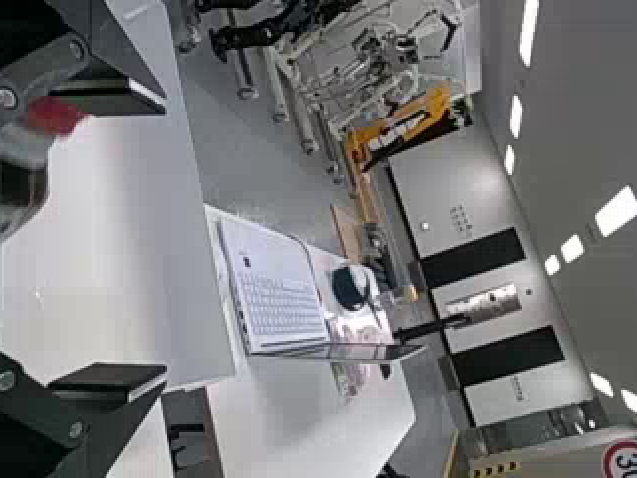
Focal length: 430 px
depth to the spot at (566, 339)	859 centimetres.
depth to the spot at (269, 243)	95 centimetres.
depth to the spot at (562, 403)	849 centimetres.
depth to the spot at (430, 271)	963 centimetres.
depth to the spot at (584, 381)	838 centimetres.
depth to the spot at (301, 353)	79 centimetres.
